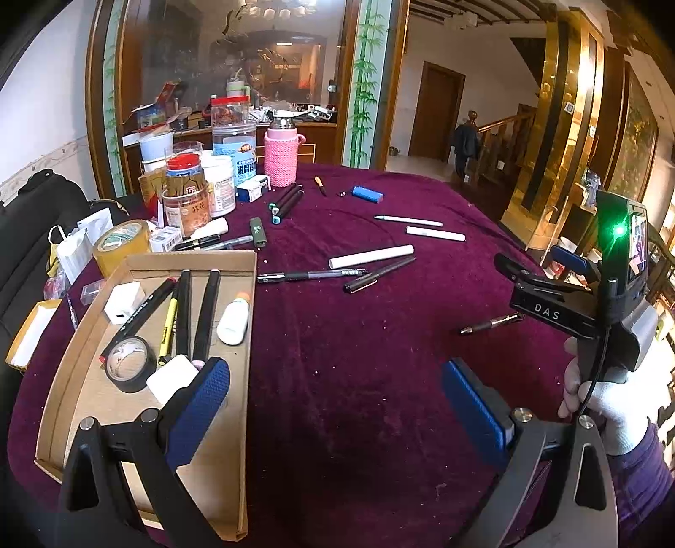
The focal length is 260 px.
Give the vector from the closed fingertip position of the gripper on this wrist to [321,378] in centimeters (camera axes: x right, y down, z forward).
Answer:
(-1.3, 5.4, 10.1)

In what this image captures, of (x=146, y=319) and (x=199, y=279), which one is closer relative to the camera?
(x=146, y=319)

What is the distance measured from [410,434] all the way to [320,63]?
1.549 metres

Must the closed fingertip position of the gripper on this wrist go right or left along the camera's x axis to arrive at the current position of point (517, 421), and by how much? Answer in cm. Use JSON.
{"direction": "right", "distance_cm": 5.8}

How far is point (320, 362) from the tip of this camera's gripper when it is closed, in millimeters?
123

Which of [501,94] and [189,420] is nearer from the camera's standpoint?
[189,420]

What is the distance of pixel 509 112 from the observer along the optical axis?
10.838 ft

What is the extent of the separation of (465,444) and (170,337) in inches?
12.23

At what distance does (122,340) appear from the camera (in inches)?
7.81

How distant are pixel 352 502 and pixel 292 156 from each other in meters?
0.621

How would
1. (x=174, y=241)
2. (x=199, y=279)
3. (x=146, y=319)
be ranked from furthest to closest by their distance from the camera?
(x=174, y=241)
(x=199, y=279)
(x=146, y=319)

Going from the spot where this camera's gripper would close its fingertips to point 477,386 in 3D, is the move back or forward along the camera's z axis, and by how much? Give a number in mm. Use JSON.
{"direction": "back", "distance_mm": 50}

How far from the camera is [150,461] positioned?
0.044m

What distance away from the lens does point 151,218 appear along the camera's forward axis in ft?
1.276

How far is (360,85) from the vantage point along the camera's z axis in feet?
3.625

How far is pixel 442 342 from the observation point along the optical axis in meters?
0.276

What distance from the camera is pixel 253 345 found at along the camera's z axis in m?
0.250

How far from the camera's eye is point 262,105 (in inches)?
42.66

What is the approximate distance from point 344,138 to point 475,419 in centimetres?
138.3

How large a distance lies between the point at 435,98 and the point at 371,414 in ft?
17.451

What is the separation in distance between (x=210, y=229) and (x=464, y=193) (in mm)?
3193

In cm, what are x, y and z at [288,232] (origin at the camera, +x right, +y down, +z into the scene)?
(-7.9, -8.5, 42.2)

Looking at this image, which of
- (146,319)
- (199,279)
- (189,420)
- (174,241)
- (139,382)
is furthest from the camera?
(174,241)

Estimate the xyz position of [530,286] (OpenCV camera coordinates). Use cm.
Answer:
(14.8, 0.2, 15.7)

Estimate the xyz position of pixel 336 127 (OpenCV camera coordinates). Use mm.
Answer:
(5, -787, 1139)

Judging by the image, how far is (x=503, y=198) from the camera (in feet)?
8.110

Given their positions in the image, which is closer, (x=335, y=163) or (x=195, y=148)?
(x=195, y=148)
